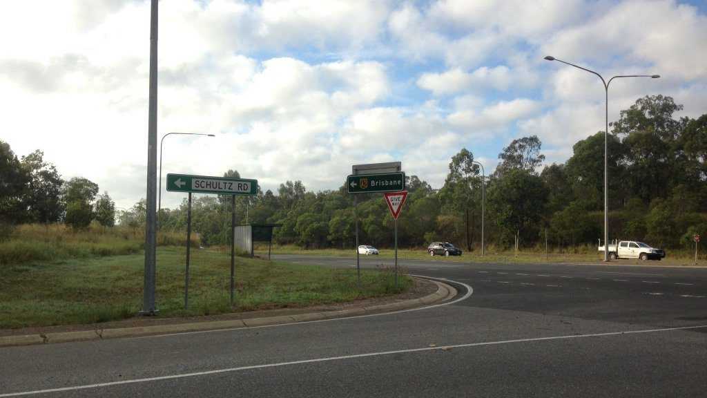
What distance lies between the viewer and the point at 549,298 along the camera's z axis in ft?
48.6

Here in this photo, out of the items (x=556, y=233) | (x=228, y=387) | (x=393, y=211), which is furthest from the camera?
(x=556, y=233)

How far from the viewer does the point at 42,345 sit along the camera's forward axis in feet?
28.7

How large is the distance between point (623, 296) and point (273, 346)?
10.8 m

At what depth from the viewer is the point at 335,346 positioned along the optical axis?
26.8 feet

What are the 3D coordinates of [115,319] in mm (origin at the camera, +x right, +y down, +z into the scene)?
(-4449, 2254, 10547)

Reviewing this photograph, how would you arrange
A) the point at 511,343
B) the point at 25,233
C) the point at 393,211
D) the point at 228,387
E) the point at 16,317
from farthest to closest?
1. the point at 25,233
2. the point at 393,211
3. the point at 16,317
4. the point at 511,343
5. the point at 228,387

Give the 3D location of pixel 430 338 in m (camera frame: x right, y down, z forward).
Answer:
(1.19, 2.16, 8.71)

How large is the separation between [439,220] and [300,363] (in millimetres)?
69111

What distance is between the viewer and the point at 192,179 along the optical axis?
1152 centimetres

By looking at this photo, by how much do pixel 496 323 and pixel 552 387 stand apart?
445 cm

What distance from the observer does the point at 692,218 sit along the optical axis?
47.6 meters

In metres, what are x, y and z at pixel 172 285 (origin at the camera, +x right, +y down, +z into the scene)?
(-5.24, 2.50, 16.38)

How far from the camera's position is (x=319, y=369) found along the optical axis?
674 cm

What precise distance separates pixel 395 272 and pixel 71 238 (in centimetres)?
2237

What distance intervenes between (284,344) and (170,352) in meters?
1.61

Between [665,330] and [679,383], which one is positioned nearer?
[679,383]

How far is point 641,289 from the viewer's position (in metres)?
16.7

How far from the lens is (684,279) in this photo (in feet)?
67.2

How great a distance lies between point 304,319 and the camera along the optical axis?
36.9ft

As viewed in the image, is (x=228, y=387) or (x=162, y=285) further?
(x=162, y=285)

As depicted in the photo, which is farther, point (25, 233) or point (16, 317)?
point (25, 233)

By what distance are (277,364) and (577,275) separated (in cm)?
1922
